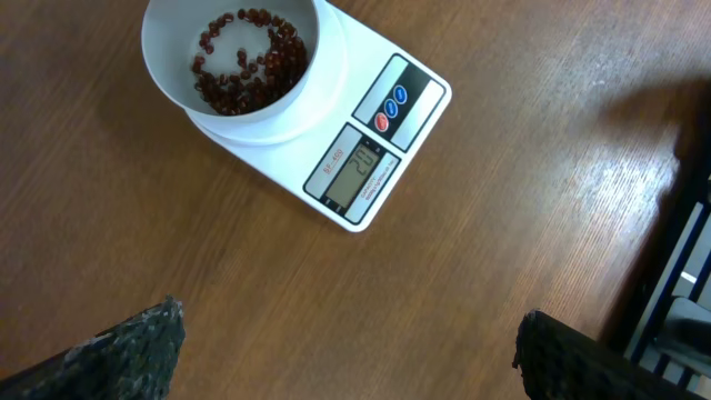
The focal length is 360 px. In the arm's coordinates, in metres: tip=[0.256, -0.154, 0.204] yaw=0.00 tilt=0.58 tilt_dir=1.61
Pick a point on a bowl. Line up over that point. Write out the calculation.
Bowl: pixel (176, 18)
Spot straight below the gripper: (361, 271)
Error right in the image: about -0.135 m
Error up in the image: about 0.184 m
Image right, in the arm's axes = (cos(yaw), sin(yaw)) = (cos(0.00), sin(0.00)) = (1.000, 0.000)
Image up, in the arm's axes = (-sin(yaw), cos(yaw)) = (0.000, 1.000)
Move = error right * image right + error up * image up = -0.135 * (1.000, 0.000) + 0.184 * (0.000, 1.000) = (-0.135, 0.184) m
Goal = tip + move = (0.256, -0.154) + (-0.135, 0.184) = (0.121, 0.030) m
Length of the move = sqrt((-0.135)^2 + 0.184^2) = 0.228 m
Lined up to begin with (within 0.02 m)? 0.228 >= 0.02, so no
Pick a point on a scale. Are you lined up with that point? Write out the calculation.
Scale: pixel (334, 148)
Spot straight below the gripper: (361, 271)
Error right in the image: about -0.023 m
Error up in the image: about 0.101 m
Image right, in the arm's axes = (cos(yaw), sin(yaw)) = (cos(0.00), sin(0.00)) = (1.000, 0.000)
Image up, in the arm's axes = (-sin(yaw), cos(yaw)) = (0.000, 1.000)
Move = error right * image right + error up * image up = -0.023 * (1.000, 0.000) + 0.101 * (0.000, 1.000) = (-0.023, 0.101) m
Goal = tip + move = (0.256, -0.154) + (-0.023, 0.101) = (0.233, -0.053) m
Length of the move = sqrt((-0.023)^2 + 0.101^2) = 0.104 m
Lined up (within 0.02 m)? 0.104 >= 0.02, so no
